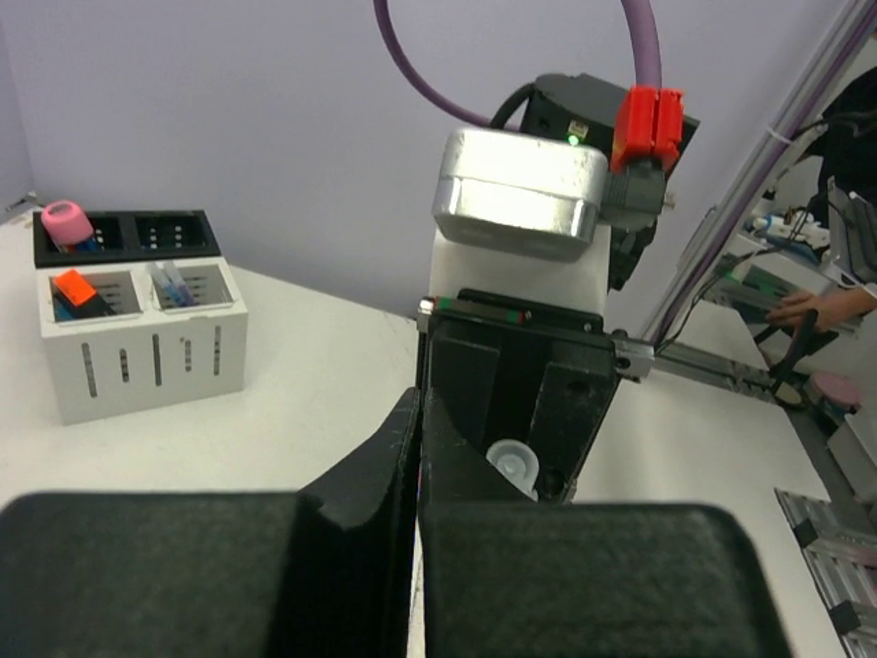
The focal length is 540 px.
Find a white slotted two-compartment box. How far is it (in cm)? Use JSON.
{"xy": [144, 359], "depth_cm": 56.1}
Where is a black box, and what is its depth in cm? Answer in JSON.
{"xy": [137, 232], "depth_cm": 64.4}
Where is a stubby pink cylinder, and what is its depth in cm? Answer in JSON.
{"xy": [63, 220], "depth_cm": 59.5}
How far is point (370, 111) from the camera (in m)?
0.733
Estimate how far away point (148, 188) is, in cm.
84.9
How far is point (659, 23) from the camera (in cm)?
62.8
